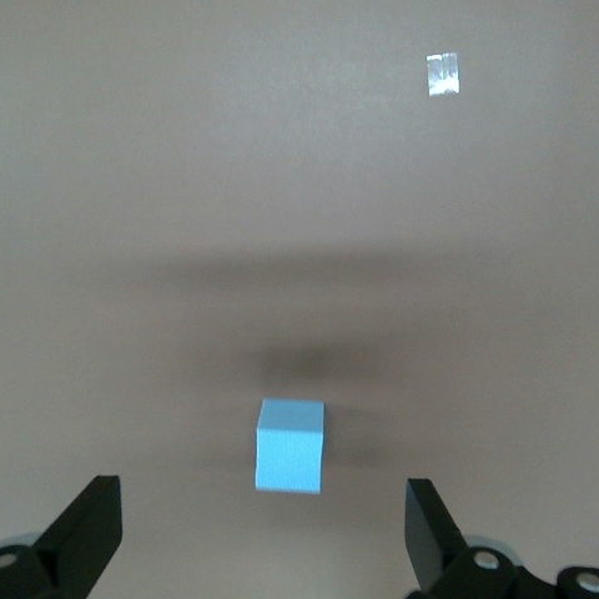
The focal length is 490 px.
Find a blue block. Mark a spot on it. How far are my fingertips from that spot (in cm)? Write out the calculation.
Where the fingertips would meet: at (265, 487), depth ≈ 16.4 cm
Blue block: at (290, 436), depth ≈ 42.0 cm
Forward = object depth − fingertip depth = 42.0 − 16.4 = 25.6 cm
Right of the fingertips ≈ 0.5 cm
Down from the fingertips ≈ 5.2 cm
Straight-line distance = √(forward² + right² + down²) = √(25.6² + 0.5² + 5.2²) = 26.1 cm
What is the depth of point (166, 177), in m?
0.420
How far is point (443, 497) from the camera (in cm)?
49.5
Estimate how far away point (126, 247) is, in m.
0.439
